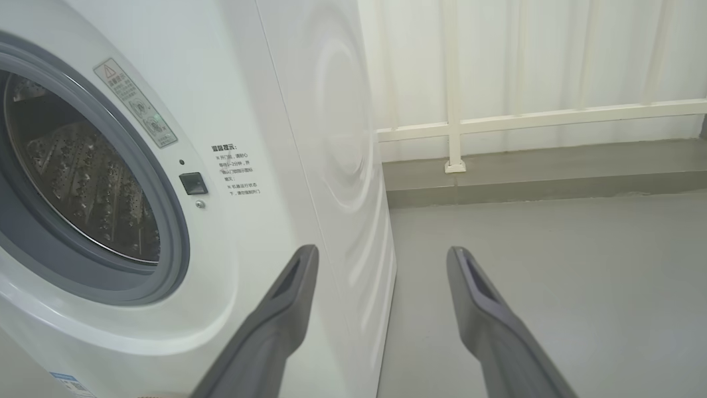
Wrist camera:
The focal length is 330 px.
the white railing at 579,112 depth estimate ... 104 centimetres
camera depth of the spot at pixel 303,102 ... 35 centimetres
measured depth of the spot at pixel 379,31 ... 111 centimetres
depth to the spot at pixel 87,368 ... 54 centimetres
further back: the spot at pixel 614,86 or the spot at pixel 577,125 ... the spot at pixel 577,125
